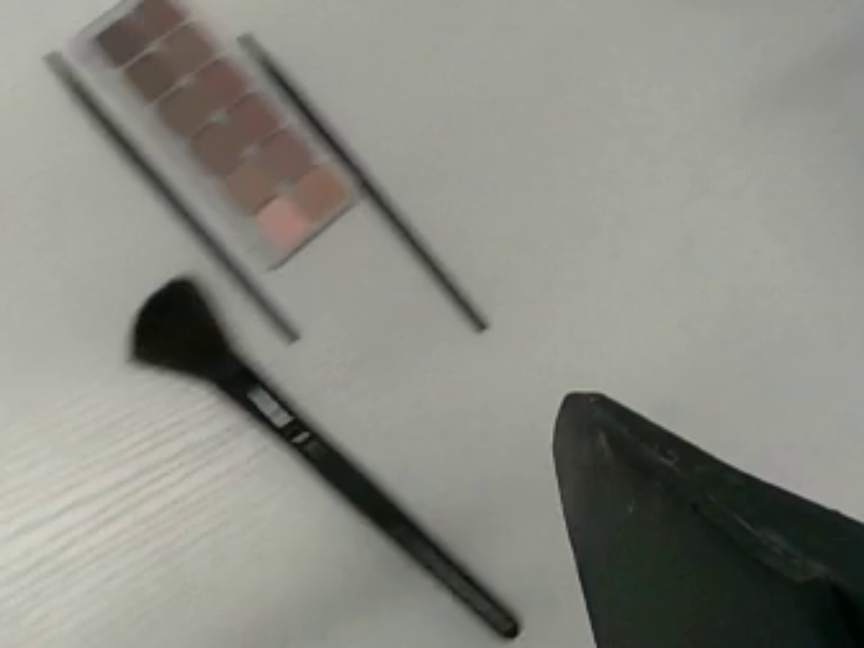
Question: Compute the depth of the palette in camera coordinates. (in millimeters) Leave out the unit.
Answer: 428

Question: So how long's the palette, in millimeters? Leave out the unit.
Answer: 132

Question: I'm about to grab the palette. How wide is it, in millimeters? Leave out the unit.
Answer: 55

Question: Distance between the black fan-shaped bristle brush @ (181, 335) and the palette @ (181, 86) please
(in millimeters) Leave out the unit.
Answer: 109

